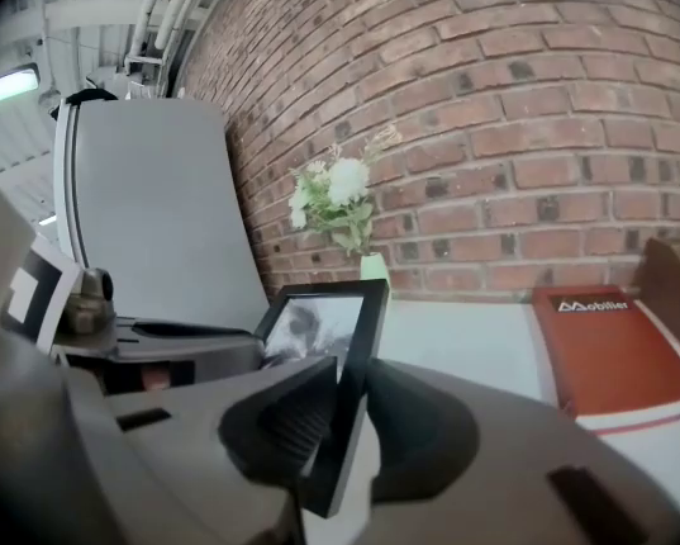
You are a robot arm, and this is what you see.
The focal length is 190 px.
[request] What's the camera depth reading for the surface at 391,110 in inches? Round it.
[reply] ~11 inches
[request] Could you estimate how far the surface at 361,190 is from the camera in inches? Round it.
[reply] ~13 inches
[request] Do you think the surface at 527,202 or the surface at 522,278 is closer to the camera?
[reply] the surface at 527,202
